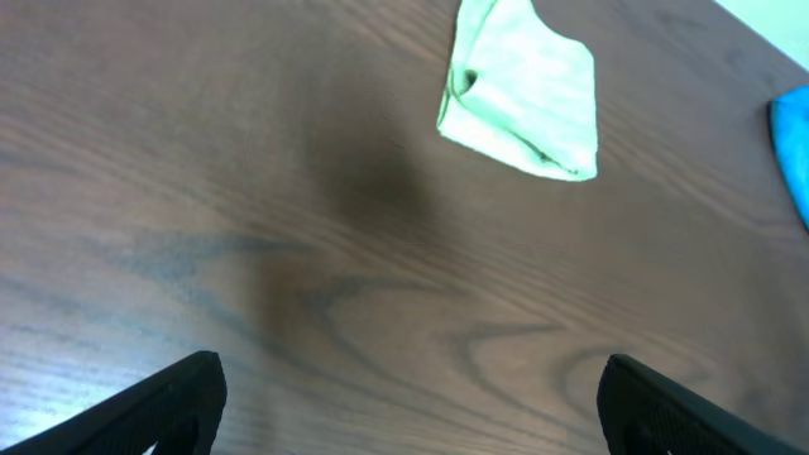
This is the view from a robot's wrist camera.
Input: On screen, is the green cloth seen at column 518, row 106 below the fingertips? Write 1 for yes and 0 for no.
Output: 0.
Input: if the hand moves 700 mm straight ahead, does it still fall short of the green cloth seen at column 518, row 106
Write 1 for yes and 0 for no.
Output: 0
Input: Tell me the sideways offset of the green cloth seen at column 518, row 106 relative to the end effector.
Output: It comes to 3.5 in to the right.
